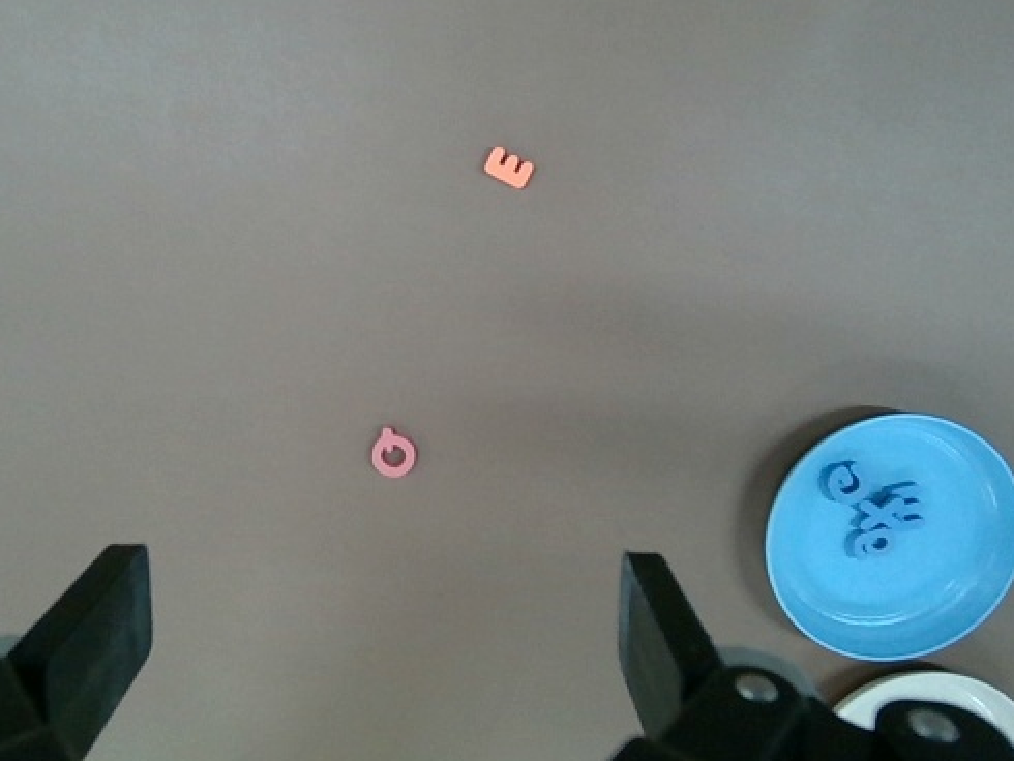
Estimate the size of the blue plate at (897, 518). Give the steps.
Physical size ≈ 19.6 cm
Edges: (802, 630), (986, 445)
Size in the image = √((986 - 802)² + (630 - 445)²) = 261 px
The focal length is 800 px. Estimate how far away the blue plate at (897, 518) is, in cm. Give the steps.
Depth = focal length × physical size / size in the image = 800 × 19.6 / 261 = 60.1 cm
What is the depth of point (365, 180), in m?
0.584
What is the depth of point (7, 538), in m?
0.618
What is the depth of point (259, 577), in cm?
62.5
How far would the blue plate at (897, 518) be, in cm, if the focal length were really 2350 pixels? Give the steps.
Depth = focal length × physical size / size in the image = 2350 × 19.6 / 261 = 176.5 cm
